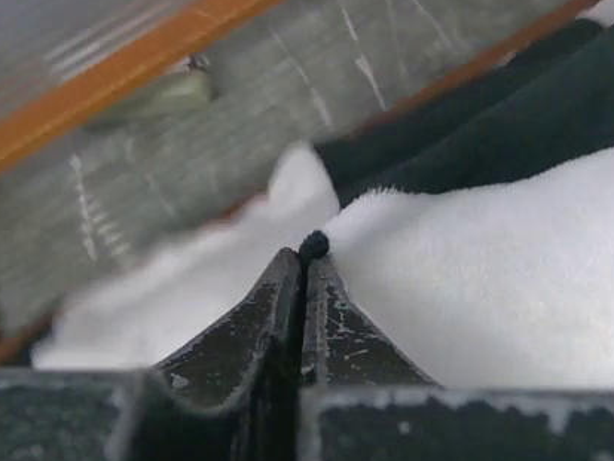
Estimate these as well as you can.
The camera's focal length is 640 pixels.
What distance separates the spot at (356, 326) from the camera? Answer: around 98 mm
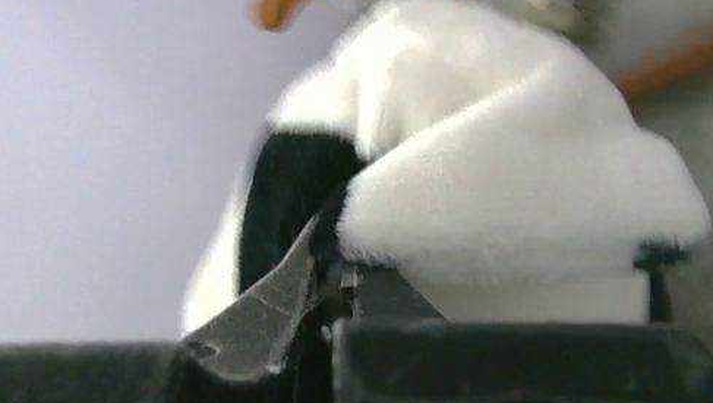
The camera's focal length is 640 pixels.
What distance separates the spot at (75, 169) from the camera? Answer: around 886 mm
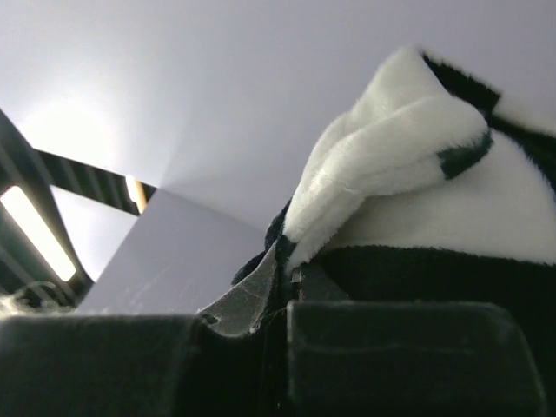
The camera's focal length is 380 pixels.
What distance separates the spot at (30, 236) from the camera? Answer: around 2500 mm
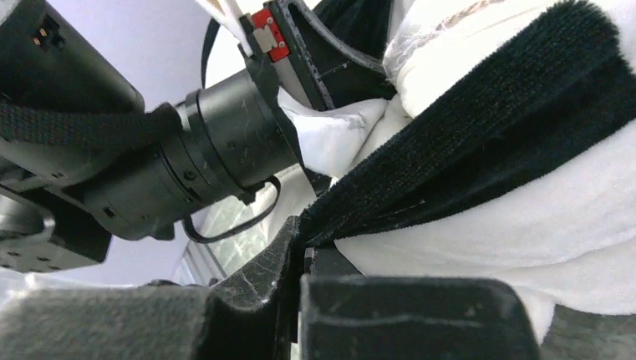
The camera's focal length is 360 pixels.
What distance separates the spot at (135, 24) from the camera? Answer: around 646 mm
